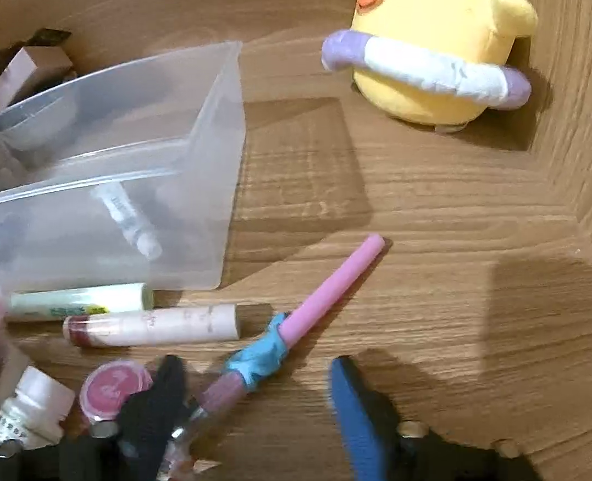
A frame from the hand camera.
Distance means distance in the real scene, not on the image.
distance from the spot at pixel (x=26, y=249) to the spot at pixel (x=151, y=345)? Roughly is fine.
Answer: 8cm
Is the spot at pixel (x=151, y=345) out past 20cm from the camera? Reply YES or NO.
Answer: NO
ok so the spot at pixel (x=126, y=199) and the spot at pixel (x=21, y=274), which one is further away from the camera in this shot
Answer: The spot at pixel (x=21, y=274)
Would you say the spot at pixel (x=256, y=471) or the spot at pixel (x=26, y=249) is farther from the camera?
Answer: The spot at pixel (x=26, y=249)
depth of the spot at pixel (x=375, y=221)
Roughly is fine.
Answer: 18cm
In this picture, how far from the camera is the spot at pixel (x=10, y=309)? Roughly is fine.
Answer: 14cm
